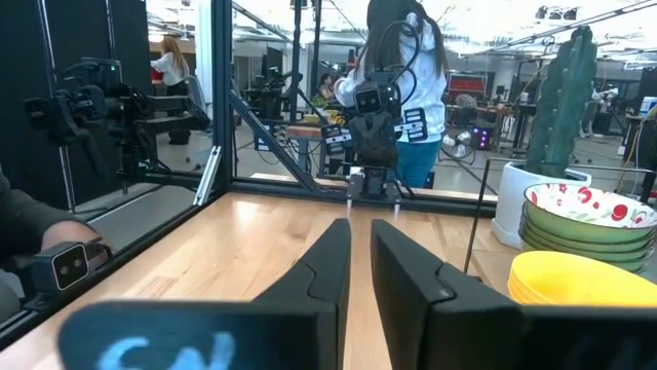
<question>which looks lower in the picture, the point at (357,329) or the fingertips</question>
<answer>the point at (357,329)</answer>
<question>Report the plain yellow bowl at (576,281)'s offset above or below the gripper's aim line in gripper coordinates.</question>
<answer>14.1 centimeters down</answer>
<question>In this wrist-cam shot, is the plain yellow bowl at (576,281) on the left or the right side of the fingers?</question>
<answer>right</answer>
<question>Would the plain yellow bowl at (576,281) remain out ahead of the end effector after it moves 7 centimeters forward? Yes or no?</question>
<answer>yes</answer>
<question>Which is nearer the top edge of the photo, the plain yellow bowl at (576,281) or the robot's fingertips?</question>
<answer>the robot's fingertips</answer>
